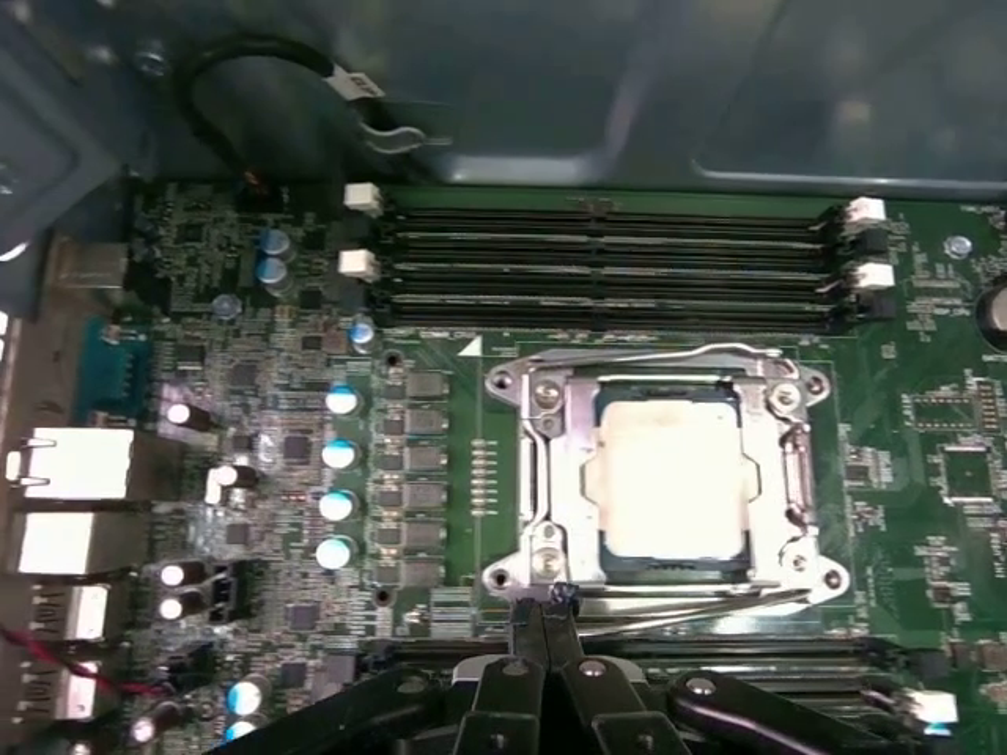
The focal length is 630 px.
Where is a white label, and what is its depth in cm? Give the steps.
Location: (351, 85)
Edges: (328, 79), (384, 95)
Size in pixels = sqrt((384 - 328)^2 + (95 - 79)^2) = 58 px
Real size ≈ 1.5 cm
Distance = focal length * real size / size in pixels = 630 * 1.5 / 58 = 16.3 cm
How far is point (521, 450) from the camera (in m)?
0.179
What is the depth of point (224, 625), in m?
0.169
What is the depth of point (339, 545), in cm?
16.6
